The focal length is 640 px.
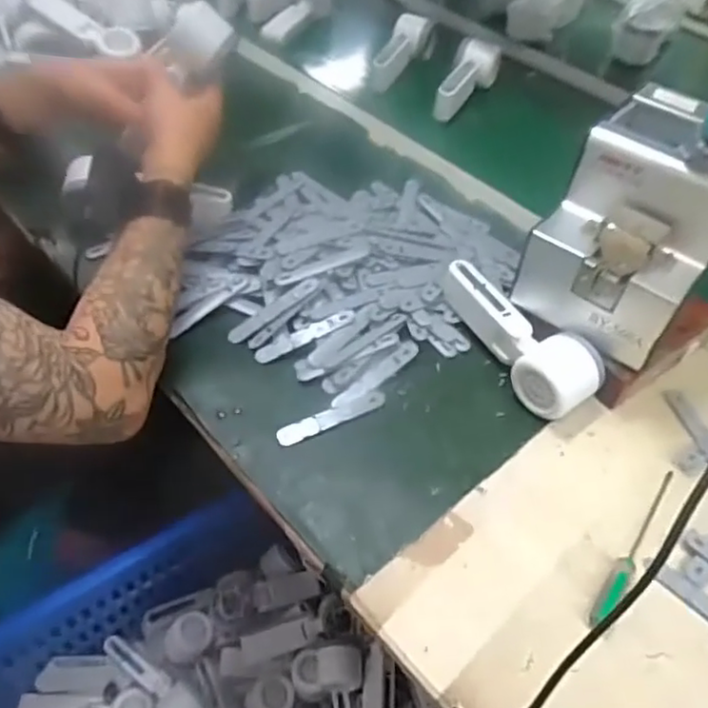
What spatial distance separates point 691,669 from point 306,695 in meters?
0.547

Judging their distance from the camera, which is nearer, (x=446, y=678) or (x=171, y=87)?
(x=446, y=678)

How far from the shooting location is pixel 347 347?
557 mm

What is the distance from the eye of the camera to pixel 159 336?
0.508m

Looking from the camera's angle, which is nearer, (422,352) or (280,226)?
(422,352)

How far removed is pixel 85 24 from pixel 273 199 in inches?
14.76

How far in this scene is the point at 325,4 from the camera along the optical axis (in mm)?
1014

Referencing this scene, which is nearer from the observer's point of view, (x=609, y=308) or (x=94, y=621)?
(x=609, y=308)

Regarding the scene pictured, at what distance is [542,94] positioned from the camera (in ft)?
3.068

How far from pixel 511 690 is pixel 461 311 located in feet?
1.031

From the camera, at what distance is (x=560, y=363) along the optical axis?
0.511 m

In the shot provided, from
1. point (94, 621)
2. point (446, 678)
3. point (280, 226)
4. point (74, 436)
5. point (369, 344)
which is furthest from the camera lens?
point (94, 621)

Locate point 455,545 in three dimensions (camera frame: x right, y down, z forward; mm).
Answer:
(72, 136, 458)

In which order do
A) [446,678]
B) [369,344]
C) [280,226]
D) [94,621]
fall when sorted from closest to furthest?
[446,678], [369,344], [280,226], [94,621]

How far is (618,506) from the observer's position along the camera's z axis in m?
0.483

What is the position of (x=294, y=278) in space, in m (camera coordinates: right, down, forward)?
(-0.054, -0.069, 0.589)

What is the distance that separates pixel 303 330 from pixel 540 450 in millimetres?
224

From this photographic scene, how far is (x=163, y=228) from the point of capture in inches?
21.49

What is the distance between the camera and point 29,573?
747mm

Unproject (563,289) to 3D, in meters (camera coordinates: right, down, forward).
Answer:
(0.168, -0.051, 0.514)

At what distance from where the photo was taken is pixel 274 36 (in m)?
0.942

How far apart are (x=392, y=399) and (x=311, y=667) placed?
0.480m

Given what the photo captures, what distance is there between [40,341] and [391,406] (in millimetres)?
267
